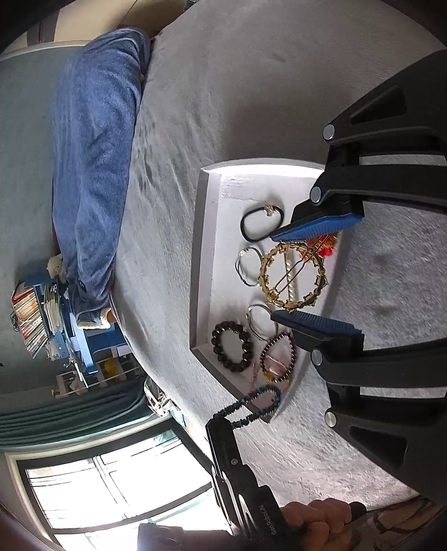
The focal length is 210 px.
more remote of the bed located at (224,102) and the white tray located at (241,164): bed
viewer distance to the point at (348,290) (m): 0.17
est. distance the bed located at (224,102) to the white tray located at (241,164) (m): 0.15
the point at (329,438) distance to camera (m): 0.19
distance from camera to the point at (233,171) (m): 0.23
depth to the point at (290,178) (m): 0.19
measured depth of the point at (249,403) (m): 0.26
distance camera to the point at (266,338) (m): 0.25
